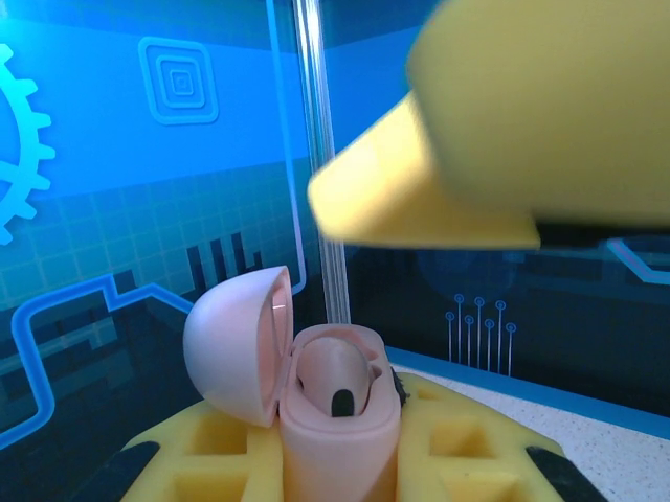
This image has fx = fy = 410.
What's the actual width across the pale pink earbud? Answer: I'd say 14 millimeters.
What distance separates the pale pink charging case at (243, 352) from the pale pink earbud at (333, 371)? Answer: Roughly 17 millimeters.
